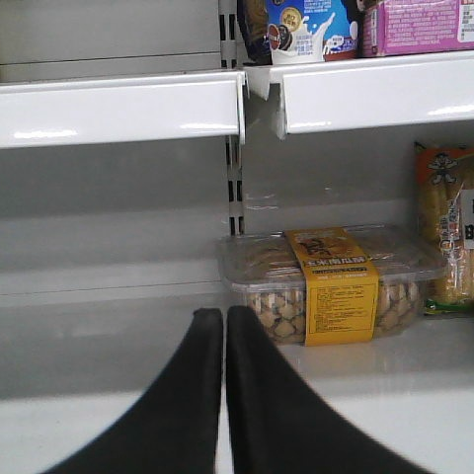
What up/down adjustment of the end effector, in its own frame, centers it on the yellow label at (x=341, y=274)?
Move the gripper 15.8 cm down.
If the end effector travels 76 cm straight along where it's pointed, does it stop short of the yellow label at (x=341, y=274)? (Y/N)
N
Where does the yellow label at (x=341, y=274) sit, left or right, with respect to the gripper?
Right for the yellow label at (x=341, y=274).
